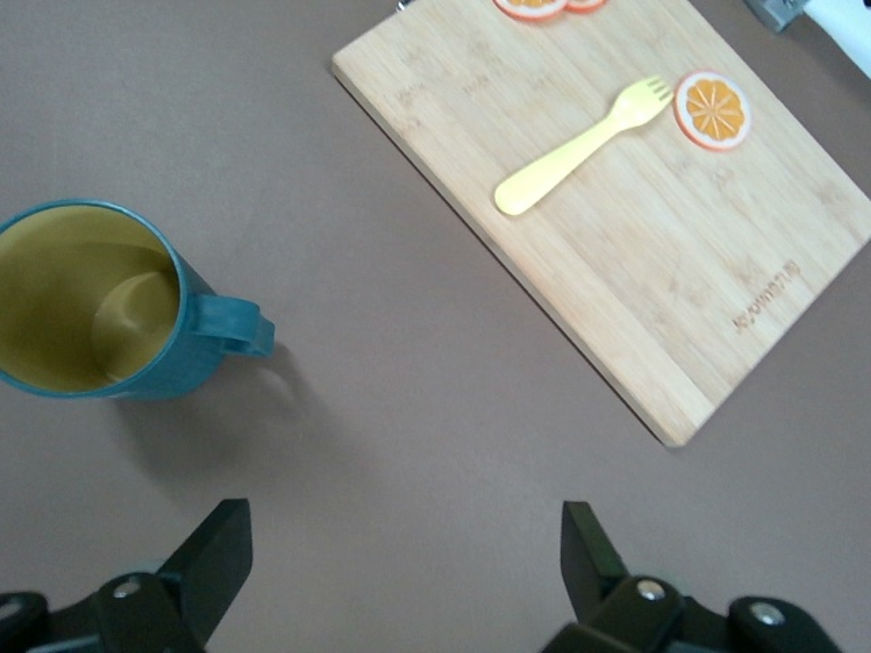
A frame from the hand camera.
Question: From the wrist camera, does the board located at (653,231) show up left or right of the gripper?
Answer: right

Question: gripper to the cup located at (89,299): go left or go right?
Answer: left

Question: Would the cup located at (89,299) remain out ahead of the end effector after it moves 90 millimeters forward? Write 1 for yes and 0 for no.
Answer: 1

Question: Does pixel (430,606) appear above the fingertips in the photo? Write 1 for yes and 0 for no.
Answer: 0

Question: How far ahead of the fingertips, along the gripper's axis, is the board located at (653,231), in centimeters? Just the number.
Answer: 19.2

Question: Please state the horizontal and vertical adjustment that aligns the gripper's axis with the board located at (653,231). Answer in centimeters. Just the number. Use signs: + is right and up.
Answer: [15.1, 11.2]

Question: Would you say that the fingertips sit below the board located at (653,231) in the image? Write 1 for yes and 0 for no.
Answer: 1

